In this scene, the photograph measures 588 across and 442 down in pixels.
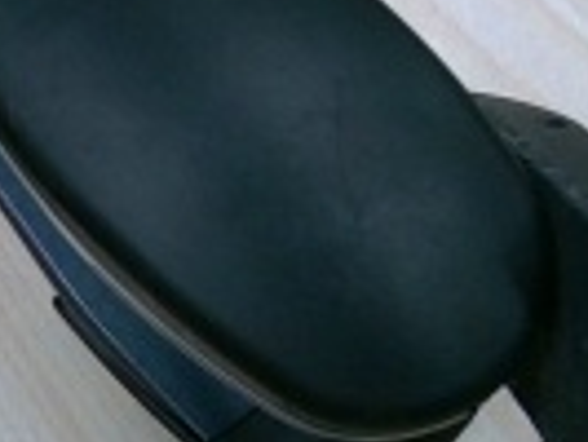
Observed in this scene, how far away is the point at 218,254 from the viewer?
0.232 feet

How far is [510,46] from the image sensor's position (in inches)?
7.62

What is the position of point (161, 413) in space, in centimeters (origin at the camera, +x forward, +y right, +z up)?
(16.9, -2.3, -3.3)

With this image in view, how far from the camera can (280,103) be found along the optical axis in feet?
0.240

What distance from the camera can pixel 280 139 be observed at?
0.072 m

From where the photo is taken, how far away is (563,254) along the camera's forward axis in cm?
8.3

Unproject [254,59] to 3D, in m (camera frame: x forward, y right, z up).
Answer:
(0.074, -0.003, 0.012)

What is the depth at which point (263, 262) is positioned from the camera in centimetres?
7.1

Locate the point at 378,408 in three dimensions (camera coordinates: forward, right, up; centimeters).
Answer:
(7.2, 0.5, -1.3)

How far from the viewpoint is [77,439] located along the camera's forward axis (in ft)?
0.562

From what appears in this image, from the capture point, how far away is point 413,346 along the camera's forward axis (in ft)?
0.237

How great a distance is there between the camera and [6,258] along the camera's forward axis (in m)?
0.178
